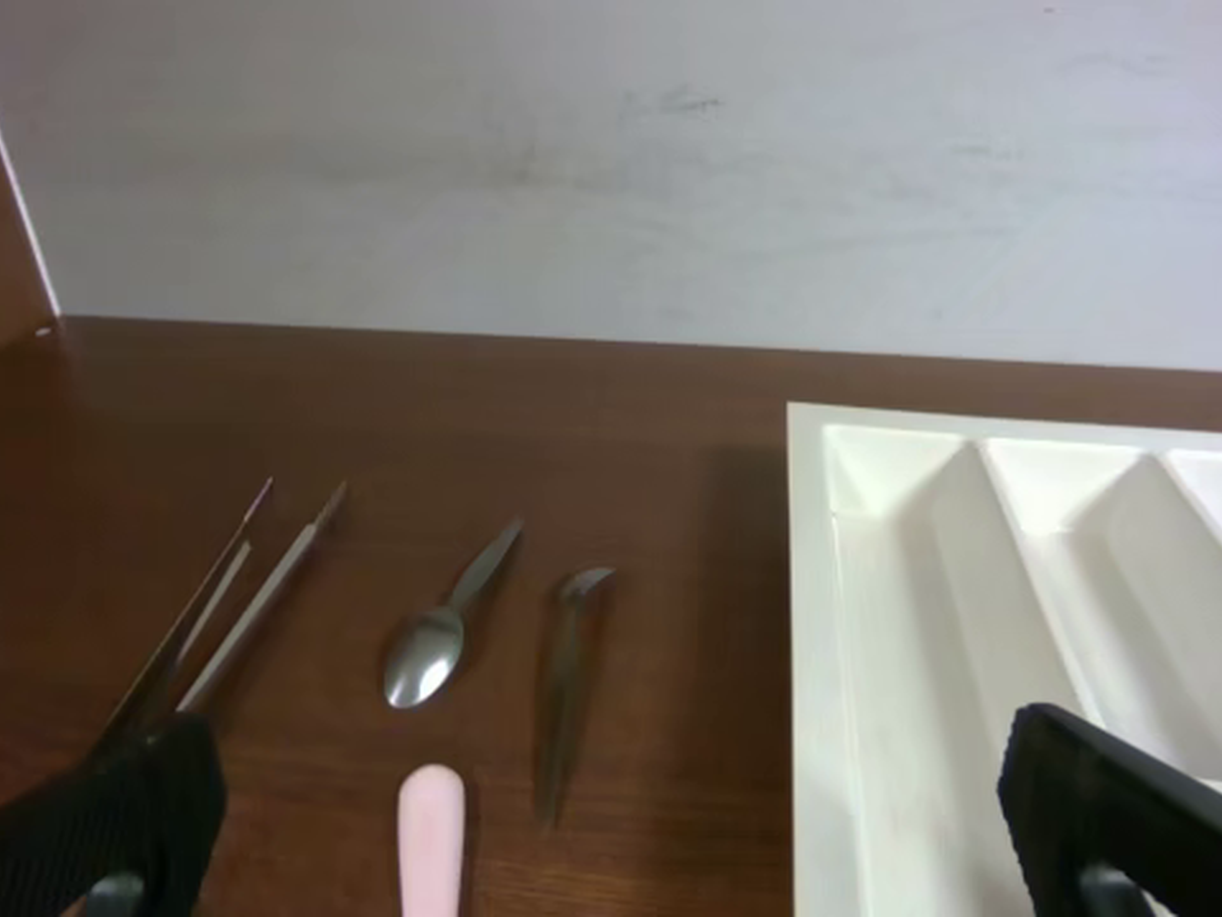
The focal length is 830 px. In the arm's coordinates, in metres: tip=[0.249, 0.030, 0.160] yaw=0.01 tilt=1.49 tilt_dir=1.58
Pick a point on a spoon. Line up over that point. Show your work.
Spoon: pixel (426, 650)
Going straight down, the gripper lands: below the image
Gap right in the image ~ -0.076 m
Gap up in the image ~ 0.186 m
Image right, in the arm's axes = (cos(yaw), sin(yaw)) = (cos(0.01), sin(0.01)) = (1.000, 0.010)
Image up, in the arm's axes = (-sin(yaw), cos(yaw)) = (-0.010, 1.000)
Move = gap right * image right + gap up * image up = -0.076 * (1.000, 0.010) + 0.186 * (-0.010, 1.000) = (-0.078, 0.185) m
Goal = tip + move = (0.249, 0.030) + (-0.078, 0.185) = (0.171, 0.215) m
Length of the move = sqrt((-0.078)**2 + 0.185**2) = 0.201 m
Lined up already (within 0.02 m)? 0.201 >= 0.02, so no
